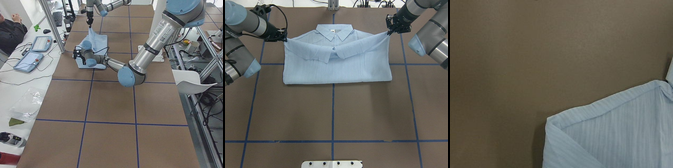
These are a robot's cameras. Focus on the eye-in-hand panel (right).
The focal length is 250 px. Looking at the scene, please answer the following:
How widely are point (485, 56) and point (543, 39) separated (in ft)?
0.21

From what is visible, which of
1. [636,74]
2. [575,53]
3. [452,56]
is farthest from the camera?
[636,74]

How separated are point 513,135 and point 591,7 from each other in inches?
6.87

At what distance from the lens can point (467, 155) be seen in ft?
0.71

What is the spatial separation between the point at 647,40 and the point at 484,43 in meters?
0.20

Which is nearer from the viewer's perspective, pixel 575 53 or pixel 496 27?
pixel 496 27

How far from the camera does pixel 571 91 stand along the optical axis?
0.858 feet

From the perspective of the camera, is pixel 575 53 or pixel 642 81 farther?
pixel 642 81

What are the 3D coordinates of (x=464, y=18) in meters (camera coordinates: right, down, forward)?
(-0.095, -0.065, 0.242)

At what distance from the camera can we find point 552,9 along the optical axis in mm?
277

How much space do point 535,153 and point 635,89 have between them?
0.447ft

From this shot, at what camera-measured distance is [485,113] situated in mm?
229

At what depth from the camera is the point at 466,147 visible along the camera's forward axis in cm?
21.7

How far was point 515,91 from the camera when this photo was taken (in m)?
0.24

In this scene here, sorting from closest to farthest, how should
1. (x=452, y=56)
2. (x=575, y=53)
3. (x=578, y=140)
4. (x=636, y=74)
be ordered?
1. (x=452, y=56)
2. (x=578, y=140)
3. (x=575, y=53)
4. (x=636, y=74)

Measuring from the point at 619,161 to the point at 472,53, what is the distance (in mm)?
186

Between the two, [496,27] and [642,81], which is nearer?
[496,27]

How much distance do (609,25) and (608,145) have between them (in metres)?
0.14

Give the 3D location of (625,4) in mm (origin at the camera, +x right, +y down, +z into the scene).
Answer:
(83, -103, 313)

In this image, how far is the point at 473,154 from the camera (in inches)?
8.57

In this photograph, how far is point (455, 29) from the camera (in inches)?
9.31

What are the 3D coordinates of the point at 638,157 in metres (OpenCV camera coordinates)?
(0.083, 0.080, 0.268)

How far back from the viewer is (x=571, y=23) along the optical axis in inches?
11.04
